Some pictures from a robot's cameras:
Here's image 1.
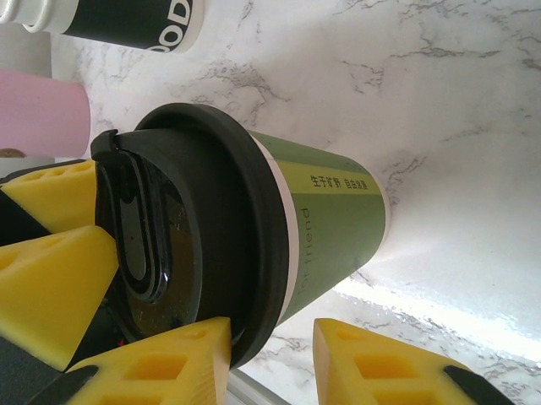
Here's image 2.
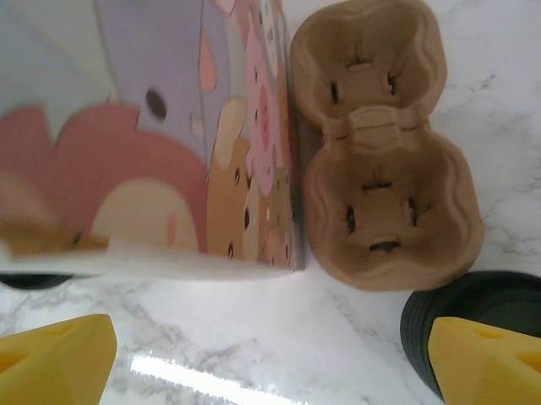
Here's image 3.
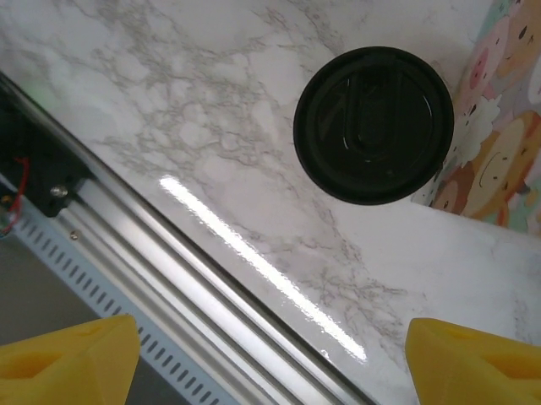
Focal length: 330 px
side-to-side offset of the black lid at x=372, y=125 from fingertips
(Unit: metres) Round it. Right by 0.05 m.
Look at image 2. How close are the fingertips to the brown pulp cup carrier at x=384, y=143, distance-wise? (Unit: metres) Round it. 0.17 m.
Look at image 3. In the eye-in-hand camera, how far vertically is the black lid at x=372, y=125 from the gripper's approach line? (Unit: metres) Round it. Up by 0.04 m.
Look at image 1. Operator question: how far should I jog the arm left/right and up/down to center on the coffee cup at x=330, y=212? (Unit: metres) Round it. Right by 0.02 m; up by 0.02 m.
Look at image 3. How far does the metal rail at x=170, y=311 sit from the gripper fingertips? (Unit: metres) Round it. 0.28 m.
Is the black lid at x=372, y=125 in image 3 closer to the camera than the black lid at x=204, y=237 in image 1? No.
